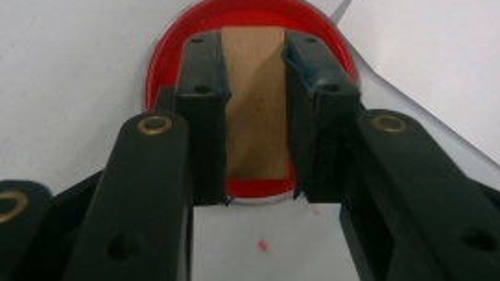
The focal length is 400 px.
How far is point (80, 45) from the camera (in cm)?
16.6
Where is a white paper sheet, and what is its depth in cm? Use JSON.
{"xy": [480, 21], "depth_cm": 15.8}
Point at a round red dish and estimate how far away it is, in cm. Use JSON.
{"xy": [251, 6], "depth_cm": 15.1}
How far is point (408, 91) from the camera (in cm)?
15.5
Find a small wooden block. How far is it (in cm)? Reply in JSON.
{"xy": [257, 150], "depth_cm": 10.2}
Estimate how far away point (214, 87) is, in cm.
8.3
